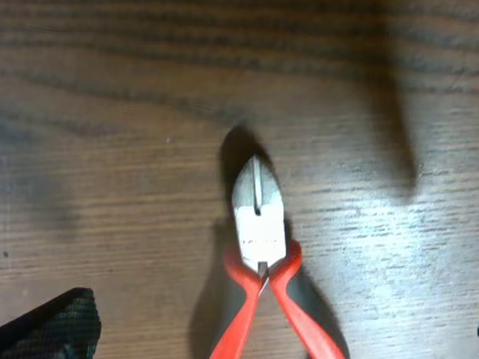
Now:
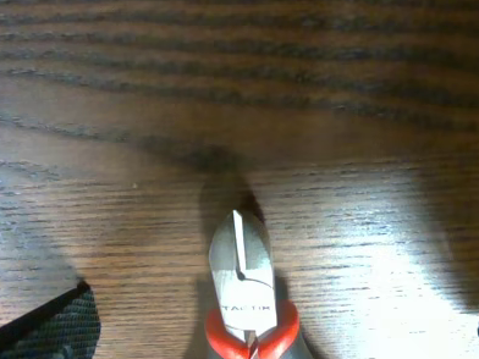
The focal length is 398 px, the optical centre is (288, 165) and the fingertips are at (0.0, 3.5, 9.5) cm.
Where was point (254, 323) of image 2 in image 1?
[267, 254]
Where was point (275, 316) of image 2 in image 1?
[284, 247]
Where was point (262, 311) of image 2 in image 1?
[273, 243]
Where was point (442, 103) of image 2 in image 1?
[415, 70]
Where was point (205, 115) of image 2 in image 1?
[230, 80]
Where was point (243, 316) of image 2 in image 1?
[258, 247]
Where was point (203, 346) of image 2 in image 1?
[220, 281]
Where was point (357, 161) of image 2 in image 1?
[350, 118]
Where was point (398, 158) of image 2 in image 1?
[382, 115]
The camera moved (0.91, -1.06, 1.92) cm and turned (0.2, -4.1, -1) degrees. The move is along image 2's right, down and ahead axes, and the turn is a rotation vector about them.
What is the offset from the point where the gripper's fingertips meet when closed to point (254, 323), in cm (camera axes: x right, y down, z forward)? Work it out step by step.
Same point in image 1: (267, 254)
Lens distortion: small
Without the rotation = (267, 254) rotated by (-0.2, 4.1, 1) degrees = (294, 255)
Disparity in y = 255 − 323 = -68 px
Pixels from centre = 255 − 165 = 90 px
Depth = (focal length × move down − pixels from centre × move ahead) / disparity = (398 × (-1.06) − 90 × 1.92) / (-68) = (-421.88 − 172.8) / (-68) = -594.68 / (-68) = 8.7 cm
Right of the camera = (x − centre x) × depth / focal length = (254 − 288) × 8.7 / 398 = -0.7 cm
Down from the camera = (y − centre y) × depth / focal length = (323 − 165) × 8.7 / 398 = 3.5 cm
Offset = (right, down, depth) − fingertips = (-0.7, 3.5, 8.7) − (0.0, 3.5, 9.5) = (-0.7, 0.0, -0.8) cm
Between the fingers? yes
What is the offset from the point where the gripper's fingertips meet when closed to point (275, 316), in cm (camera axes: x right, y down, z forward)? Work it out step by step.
Same point in image 1: (284, 247)
Lens distortion: small
Without the rotation = (284, 247) rotated by (-0.2, 4.1, 1) degrees = (311, 249)
Disparity in y = 249 − 316 = -67 px
Pixels from centre = 249 − 165 = 84 px
Depth = (focal length × move down − pixels from centre × move ahead) / disparity = (398 × (-1.06) − 84 × 1.92) / (-67) = (-421.88 − 161.28) / (-67) = -583.16 / (-67) = 8.7 cm
Right of the camera = (x − centre x) × depth / focal length = (275 − 288) × 8.7 / 398 = -0.3 cm
Down from the camera = (y − centre y) × depth / focal length = (316 − 165) × 8.7 / 398 = 3.3 cm
Offset = (right, down, depth) − fingertips = (-0.3, 3.3, 8.7) − (0.0, 3.5, 9.5) = (-0.3, -0.2, -0.8) cm
Between the fingers? yes
